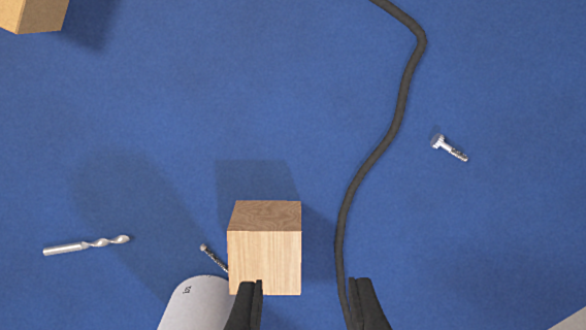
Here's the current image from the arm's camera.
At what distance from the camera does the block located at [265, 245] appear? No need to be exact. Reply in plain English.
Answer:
Roughly 25 cm.
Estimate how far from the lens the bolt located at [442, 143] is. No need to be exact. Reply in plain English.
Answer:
About 27 cm.
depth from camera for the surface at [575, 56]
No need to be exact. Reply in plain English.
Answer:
26 cm or so.
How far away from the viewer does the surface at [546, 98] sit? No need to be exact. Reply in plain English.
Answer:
The depth is 27 cm.
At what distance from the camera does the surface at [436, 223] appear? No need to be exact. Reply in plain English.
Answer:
Approximately 30 cm.
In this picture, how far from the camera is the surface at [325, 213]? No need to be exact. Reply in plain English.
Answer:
The camera is 29 cm from the surface at [325, 213].
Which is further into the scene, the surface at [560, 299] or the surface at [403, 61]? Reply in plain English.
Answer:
That's the surface at [560, 299].
